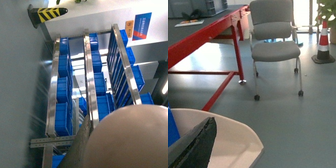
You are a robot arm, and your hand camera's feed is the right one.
Query: Suppose you drive the end effector forward by 2 inches. Would you still come up short of the tray located at (236, 147)? (yes/no)
Result: yes
Query: What vertical jog, in the gripper's frame, puts the fingertips in line with the tray located at (236, 147)?
Result: 5.8 inches down
Query: Tell me whether the tray located at (236, 147) is left or right of the end effector.
Result: left
